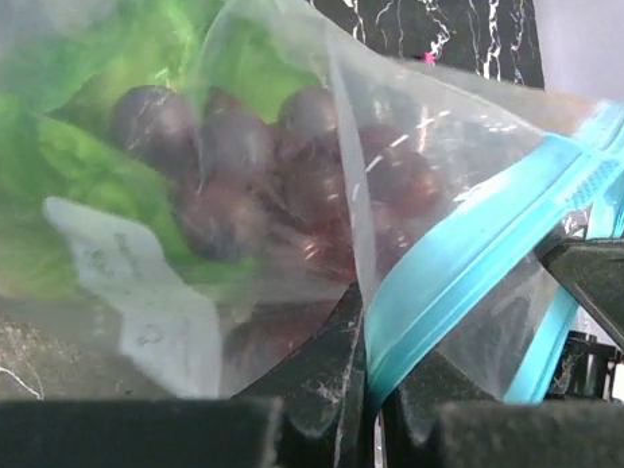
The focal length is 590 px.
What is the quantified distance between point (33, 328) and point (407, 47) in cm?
38.5

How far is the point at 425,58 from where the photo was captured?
545mm

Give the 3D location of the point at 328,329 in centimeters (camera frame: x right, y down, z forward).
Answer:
(0.3, 1.7, 10.6)

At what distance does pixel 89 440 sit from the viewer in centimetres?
3.4

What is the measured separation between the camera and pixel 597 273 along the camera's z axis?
7.83 inches

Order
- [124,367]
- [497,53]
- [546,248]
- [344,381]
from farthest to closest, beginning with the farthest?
[497,53] → [124,367] → [546,248] → [344,381]

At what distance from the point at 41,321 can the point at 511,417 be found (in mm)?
327

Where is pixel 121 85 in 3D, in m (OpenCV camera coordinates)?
(-0.072, -0.057, 0.232)

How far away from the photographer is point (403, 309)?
10.2 centimetres

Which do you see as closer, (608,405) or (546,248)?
(608,405)

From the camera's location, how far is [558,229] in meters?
0.20

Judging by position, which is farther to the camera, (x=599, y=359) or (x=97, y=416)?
(x=599, y=359)

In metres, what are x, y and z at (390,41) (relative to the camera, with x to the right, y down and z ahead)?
(0.071, -0.174, 0.516)

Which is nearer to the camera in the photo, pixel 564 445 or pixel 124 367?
pixel 564 445

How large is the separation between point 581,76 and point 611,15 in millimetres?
82

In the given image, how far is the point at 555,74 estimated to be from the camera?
73.7 centimetres

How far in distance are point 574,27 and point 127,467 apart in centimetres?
81.2

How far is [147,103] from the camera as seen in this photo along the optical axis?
23.0 cm

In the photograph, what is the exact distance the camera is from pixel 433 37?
0.56 meters

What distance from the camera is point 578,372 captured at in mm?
530

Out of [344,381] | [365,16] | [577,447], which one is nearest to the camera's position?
[577,447]

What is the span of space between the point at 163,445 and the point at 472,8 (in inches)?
25.71

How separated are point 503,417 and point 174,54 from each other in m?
0.23
